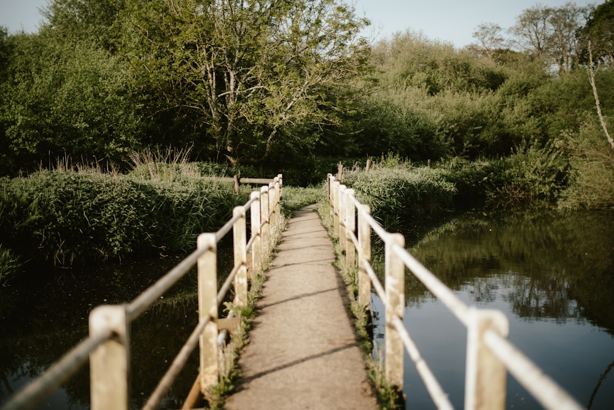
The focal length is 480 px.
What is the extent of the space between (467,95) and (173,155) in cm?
2247

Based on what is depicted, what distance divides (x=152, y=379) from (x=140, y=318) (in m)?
2.17

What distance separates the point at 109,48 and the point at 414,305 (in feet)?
78.8

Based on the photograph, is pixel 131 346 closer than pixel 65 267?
Yes

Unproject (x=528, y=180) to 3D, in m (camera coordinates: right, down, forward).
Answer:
(11.28, -1.25, 24.33)

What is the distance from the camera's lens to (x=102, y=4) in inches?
1085

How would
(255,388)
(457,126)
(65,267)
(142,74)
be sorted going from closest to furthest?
(255,388), (65,267), (142,74), (457,126)

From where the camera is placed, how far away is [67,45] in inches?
870

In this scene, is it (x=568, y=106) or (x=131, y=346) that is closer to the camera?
(x=131, y=346)

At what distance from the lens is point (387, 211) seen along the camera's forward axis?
1574 cm

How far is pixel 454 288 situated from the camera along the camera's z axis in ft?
31.2

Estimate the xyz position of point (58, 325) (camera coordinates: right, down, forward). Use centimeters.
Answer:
(-380, 184, 730)

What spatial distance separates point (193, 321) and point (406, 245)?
746cm

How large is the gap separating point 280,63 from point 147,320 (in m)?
15.5

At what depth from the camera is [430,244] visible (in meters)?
13.7

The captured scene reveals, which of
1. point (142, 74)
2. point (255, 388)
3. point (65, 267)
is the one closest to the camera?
point (255, 388)

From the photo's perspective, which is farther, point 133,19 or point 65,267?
point 133,19

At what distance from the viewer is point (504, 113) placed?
35062 mm

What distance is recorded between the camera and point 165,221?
11781 mm

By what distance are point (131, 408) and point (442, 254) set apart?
9.31 m

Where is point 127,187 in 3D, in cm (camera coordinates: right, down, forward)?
(-423, -40, 1123)

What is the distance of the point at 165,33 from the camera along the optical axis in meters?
21.0

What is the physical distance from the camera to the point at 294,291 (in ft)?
20.8
